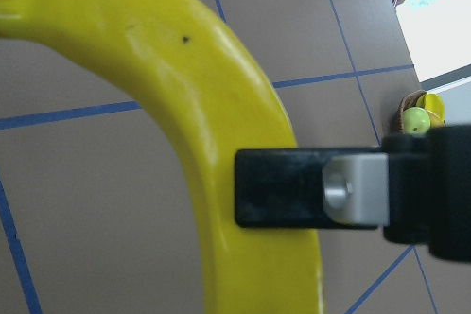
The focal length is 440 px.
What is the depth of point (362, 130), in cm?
93.1
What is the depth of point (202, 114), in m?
0.139
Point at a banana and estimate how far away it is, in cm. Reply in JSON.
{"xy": [131, 27], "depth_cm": 14.2}
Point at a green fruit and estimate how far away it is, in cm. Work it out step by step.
Pixel: (417, 122)
Edge pixels: (403, 120), (429, 120)
Size in the image = 429 - 403 = 26 px
Actual size ≈ 6.0 cm
Distance from the camera = focal length × actual size / size in the image = 440 × 6.0 / 26 = 101.5 cm
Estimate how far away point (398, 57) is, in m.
1.188
